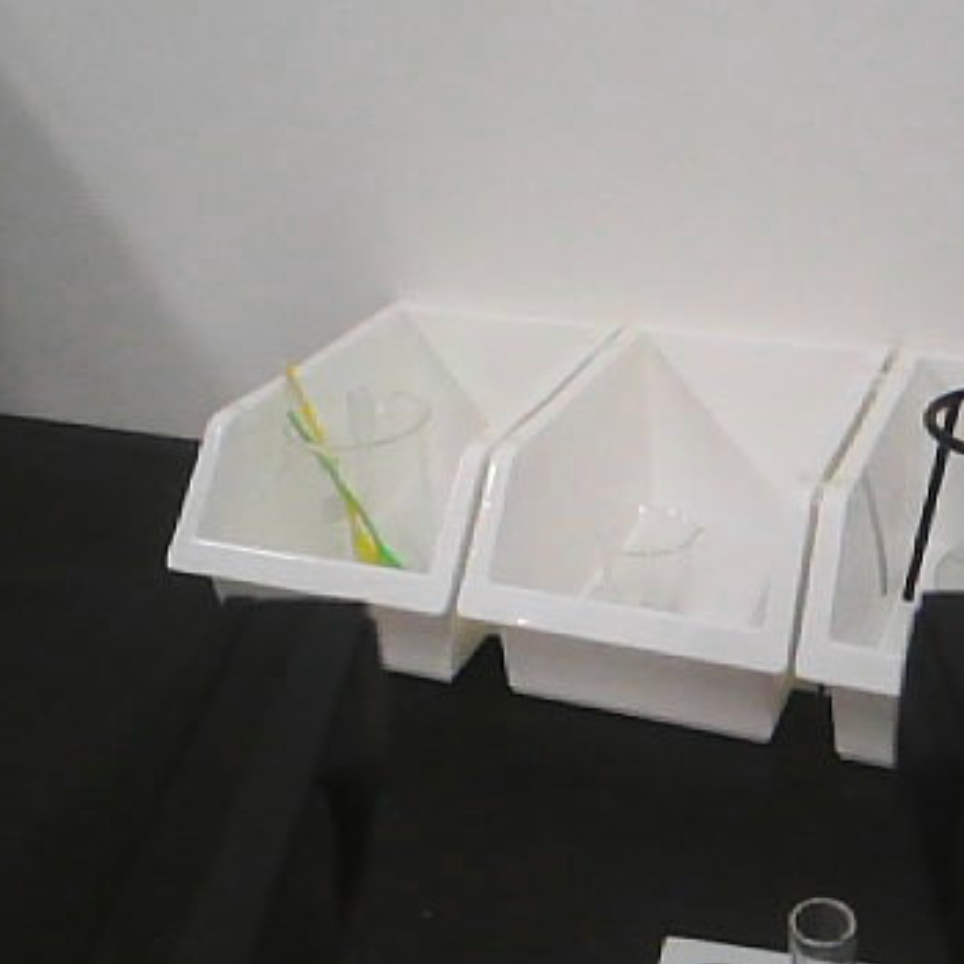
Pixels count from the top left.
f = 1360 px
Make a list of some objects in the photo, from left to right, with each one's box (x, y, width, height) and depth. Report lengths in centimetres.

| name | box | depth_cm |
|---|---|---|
| white plastic bin | [168, 303, 446, 377] | 70.9 |
| yellow green stick | [284, 366, 121, 204] | 72.9 |
| clear glass beaker | [292, 388, 140, 177] | 73.0 |
| white plastic bin | [460, 328, 427, 413] | 79.8 |
| clear glass beaker | [595, 504, 107, 107] | 77.1 |

